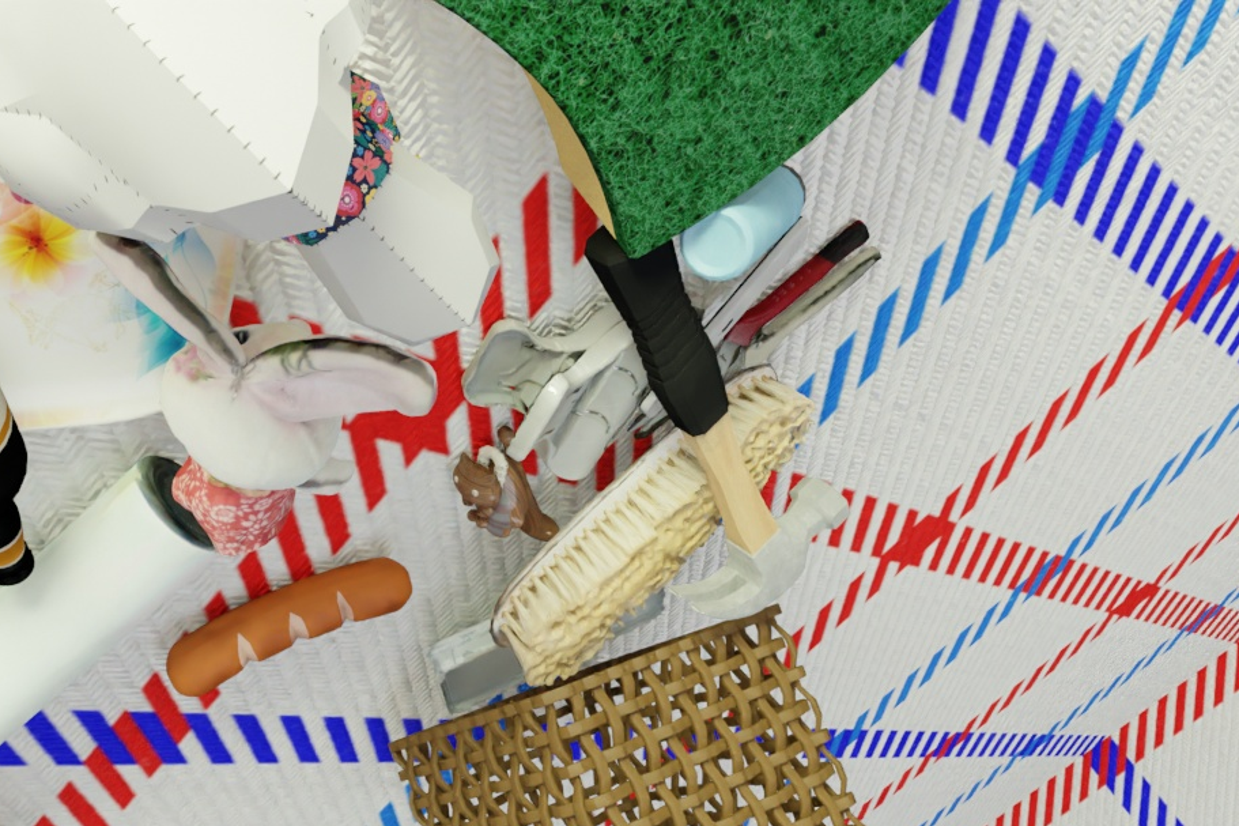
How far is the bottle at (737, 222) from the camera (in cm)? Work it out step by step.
Edges: (686, 268), (804, 188)
Real size across the view ≈ 7.6 cm
Apparent size = √((804 - 686)² + (268 - 188)²) = 143 px
Focal length ≈ 1250 px
Depth = focal length × real size / apparent size = 1250 × 7.6 / 143 = 66.4 cm
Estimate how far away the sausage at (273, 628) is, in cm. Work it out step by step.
Edges: (167, 673), (405, 569)
Real size across the view ≈ 16.7 cm
Apparent size = √((405 - 167)² + (673 - 569)²) = 260 px
Depth = focal length × real size / apparent size = 1250 × 16.7 / 260 = 80.3 cm
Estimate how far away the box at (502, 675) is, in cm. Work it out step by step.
Edges: (440, 685), (663, 590)
Real size across the view ≈ 18.8 cm
Apparent size = √((663 - 440)² + (685 - 590)²) = 242 px
Depth = focal length × real size / apparent size = 1250 × 18.8 / 242 = 97.1 cm
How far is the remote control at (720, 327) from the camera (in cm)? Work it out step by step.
Edges: (803, 219), (642, 413)
Real size across the view ≈ 15.2 cm
Apparent size = √((803 - 642)² + (413 - 219)²) = 252 px
Depth = focal length × real size / apparent size = 1250 × 15.2 / 252 = 75.4 cm
